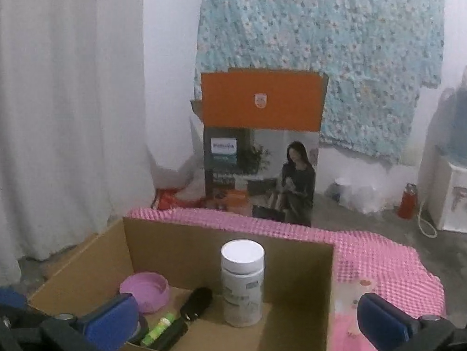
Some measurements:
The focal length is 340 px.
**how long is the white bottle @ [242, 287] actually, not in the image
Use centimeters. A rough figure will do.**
It's 11 cm long.

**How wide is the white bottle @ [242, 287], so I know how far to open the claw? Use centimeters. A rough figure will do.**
It measures about 5 cm.

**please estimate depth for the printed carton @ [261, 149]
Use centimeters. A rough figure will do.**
The depth is 121 cm.

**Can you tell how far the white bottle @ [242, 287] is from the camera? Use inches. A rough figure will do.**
15 in.

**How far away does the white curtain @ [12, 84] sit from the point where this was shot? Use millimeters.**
Around 943 mm.

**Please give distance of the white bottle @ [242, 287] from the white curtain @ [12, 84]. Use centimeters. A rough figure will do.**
It's about 114 cm.

